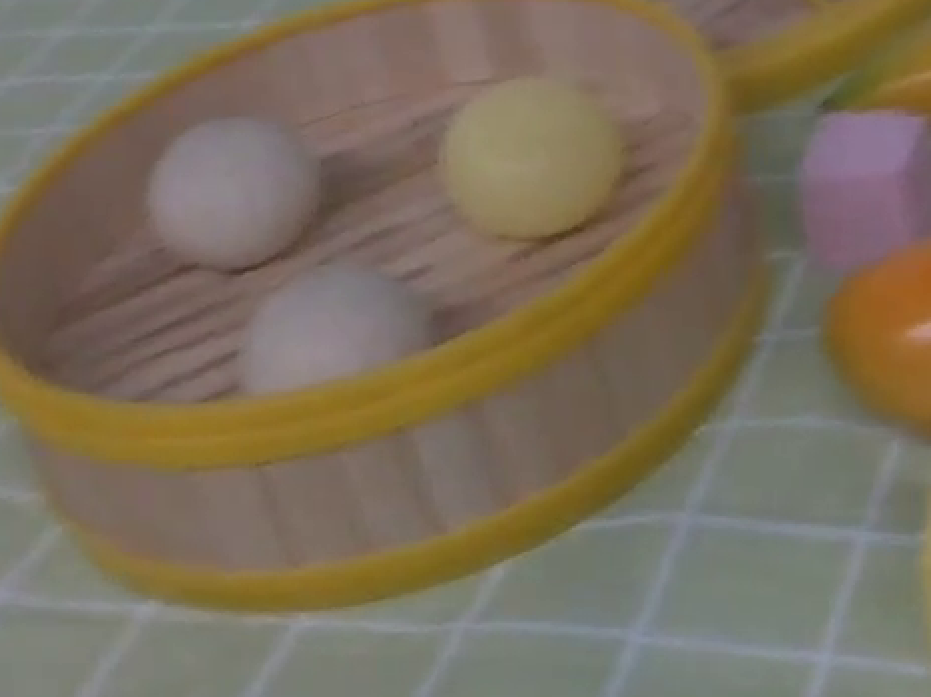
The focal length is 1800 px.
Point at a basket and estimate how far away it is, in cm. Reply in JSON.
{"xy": [345, 490], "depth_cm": 45.8}
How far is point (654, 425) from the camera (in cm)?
49.5
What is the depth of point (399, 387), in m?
0.44
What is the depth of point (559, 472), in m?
0.48
